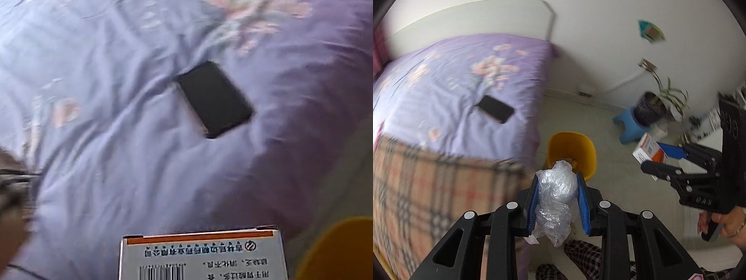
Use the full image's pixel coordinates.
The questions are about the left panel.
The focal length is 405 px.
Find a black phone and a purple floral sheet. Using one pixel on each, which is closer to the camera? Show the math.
Black phone: pixel (214, 98), depth: about 58.6 cm
Purple floral sheet: pixel (211, 25), depth: about 69.6 cm
Comparison: 58.6 < 69.6
Answer: black phone
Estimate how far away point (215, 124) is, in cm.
55.6
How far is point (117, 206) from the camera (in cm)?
52.1
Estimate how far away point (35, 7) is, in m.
1.013
